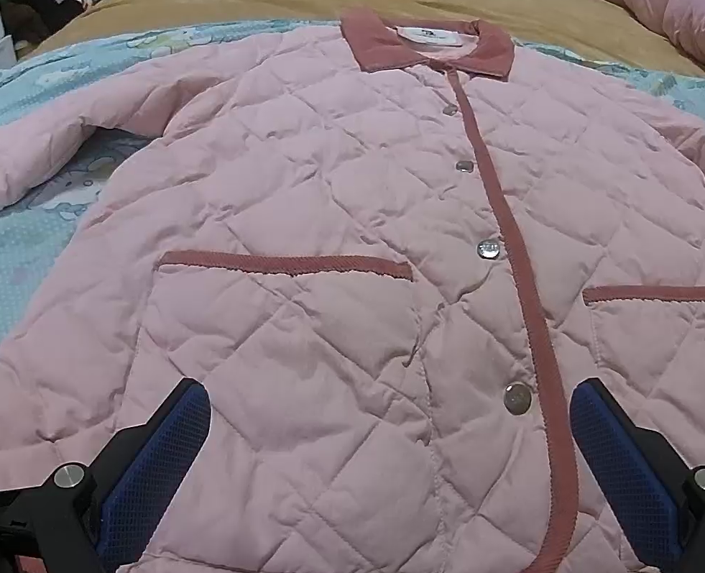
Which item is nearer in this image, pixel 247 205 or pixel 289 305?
pixel 289 305

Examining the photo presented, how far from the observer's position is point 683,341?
206mm

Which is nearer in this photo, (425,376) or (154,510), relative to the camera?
(154,510)

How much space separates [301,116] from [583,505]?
0.371 meters

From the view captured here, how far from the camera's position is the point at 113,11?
2.455 feet

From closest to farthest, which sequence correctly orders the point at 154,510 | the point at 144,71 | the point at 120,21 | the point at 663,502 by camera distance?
the point at 663,502, the point at 154,510, the point at 144,71, the point at 120,21

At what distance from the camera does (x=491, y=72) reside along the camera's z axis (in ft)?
1.497

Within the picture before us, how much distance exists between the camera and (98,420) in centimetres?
17.8

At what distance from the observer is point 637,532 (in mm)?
65

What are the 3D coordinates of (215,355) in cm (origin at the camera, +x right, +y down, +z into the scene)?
(-6.6, 3.3, 20.6)

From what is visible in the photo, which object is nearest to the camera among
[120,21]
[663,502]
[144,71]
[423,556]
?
[663,502]

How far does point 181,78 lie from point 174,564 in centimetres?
39.8

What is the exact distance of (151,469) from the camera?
0.082 metres

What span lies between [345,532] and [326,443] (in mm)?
40

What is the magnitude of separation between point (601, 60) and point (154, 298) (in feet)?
2.432

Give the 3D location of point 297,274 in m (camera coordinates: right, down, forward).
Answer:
(-0.030, -0.006, 0.237)

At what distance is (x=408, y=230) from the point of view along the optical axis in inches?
10.65

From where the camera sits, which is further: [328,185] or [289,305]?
[328,185]

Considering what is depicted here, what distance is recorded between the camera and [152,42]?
56.7 centimetres

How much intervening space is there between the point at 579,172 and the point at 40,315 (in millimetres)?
405

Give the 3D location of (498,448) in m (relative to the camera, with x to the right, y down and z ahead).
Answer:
(0.066, 0.076, 0.188)

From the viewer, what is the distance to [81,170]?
36.1 cm

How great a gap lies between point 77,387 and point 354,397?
0.137 m
